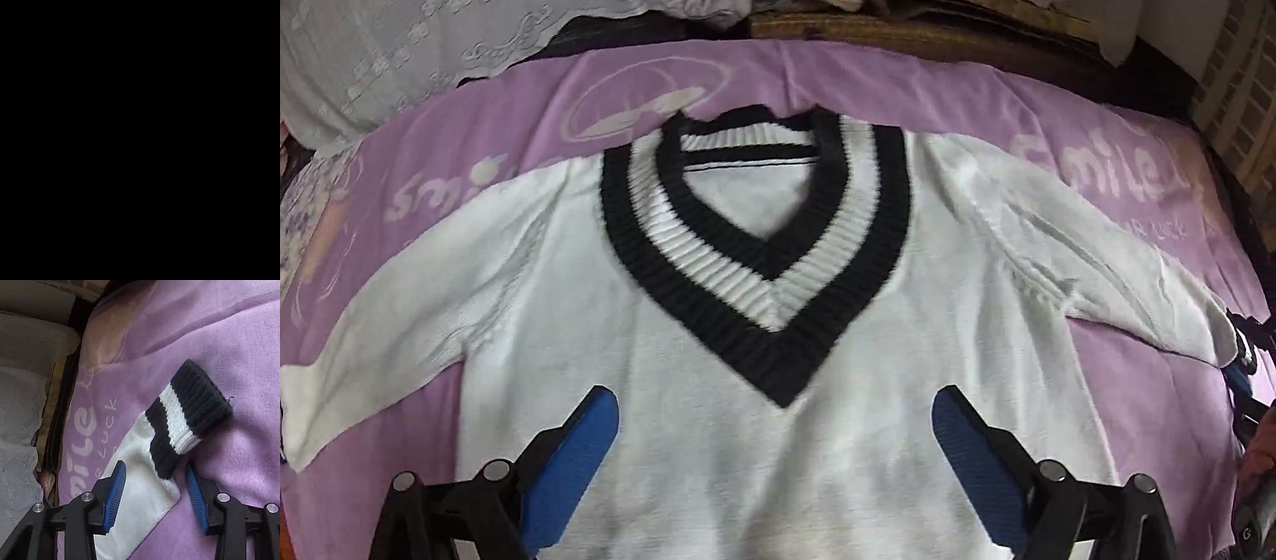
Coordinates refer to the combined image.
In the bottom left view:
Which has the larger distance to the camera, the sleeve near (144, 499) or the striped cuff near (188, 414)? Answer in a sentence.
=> In terms of distance to the camera, between the sleeve near (144, 499) and the striped cuff near (188, 414) the larger belongs to the sleeve.
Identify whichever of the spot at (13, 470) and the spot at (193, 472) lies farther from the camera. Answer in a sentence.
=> Of the pair the spot at (13, 470) and the spot at (193, 472), the one farther out is the spot at (13, 470).
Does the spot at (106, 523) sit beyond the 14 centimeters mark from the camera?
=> Nope.
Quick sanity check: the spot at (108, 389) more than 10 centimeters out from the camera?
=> Yep.
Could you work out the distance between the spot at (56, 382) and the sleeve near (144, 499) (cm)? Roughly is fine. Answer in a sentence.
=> The direct distance between the spot at (56, 382) and the sleeve near (144, 499) works out to 54 centimeters.
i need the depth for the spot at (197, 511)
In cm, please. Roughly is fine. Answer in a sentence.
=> The spot at (197, 511) sits 8 centimeters from the camera.
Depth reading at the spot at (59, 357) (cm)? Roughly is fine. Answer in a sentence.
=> In this image, the depth of the spot at (59, 357) is roughly 53 centimeters.
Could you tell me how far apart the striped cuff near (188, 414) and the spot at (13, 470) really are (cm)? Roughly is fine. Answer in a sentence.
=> A straight line from the striped cuff near (188, 414) to the spot at (13, 470) would be 64 centimeters long.
